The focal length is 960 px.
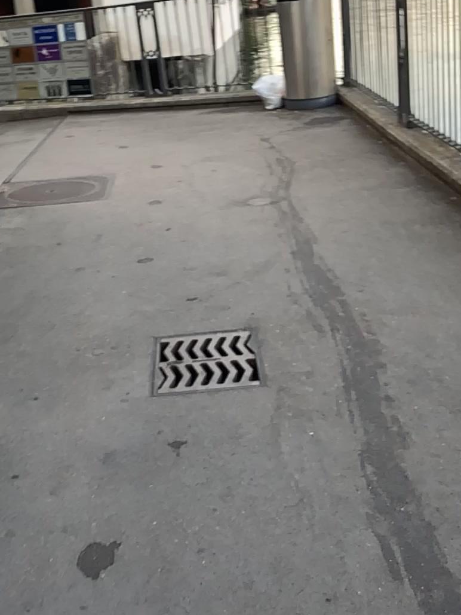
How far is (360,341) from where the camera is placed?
3559 millimetres

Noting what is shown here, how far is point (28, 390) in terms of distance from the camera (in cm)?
338

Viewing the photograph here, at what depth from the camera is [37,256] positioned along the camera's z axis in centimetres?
493

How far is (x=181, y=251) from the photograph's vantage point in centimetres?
484

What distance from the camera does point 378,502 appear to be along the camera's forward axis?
252 centimetres

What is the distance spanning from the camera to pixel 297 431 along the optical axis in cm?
295

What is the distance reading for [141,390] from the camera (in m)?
3.32

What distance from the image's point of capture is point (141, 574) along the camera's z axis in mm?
2308

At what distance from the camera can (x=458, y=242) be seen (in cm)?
453

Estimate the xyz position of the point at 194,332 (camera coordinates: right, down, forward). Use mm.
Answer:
(-143, 98, 3799)

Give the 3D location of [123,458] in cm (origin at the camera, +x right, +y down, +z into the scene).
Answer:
(-32, 45, 287)
